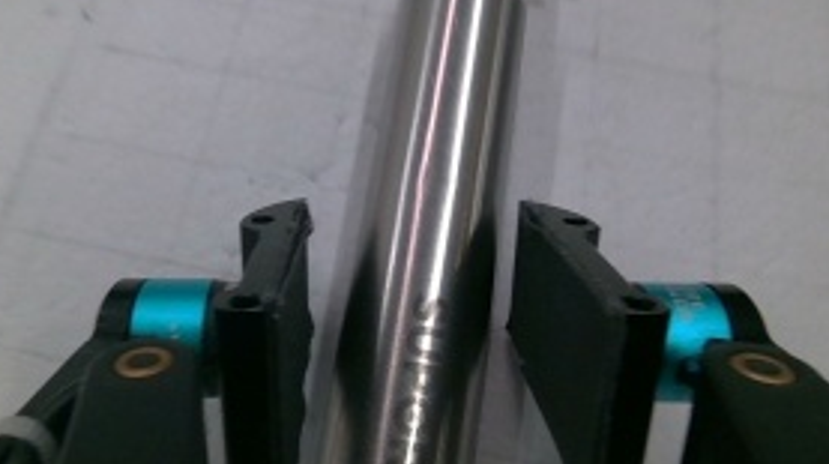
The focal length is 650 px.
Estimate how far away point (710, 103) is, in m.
0.127
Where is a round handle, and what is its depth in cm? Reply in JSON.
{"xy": [420, 300], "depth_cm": 8.6}
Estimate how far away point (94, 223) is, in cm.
11.5
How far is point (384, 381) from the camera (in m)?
0.083
